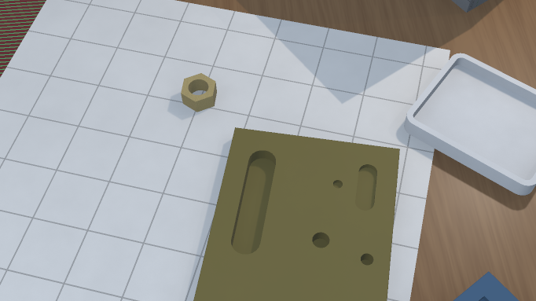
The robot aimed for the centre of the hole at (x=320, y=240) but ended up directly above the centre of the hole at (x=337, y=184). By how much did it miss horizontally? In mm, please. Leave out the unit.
60
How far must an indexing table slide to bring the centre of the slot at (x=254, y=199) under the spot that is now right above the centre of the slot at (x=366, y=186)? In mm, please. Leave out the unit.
103
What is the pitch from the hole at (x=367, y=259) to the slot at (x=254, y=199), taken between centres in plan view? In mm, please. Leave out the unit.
114
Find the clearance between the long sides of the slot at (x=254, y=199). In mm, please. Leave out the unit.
26
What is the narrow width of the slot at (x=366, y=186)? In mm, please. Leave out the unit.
17
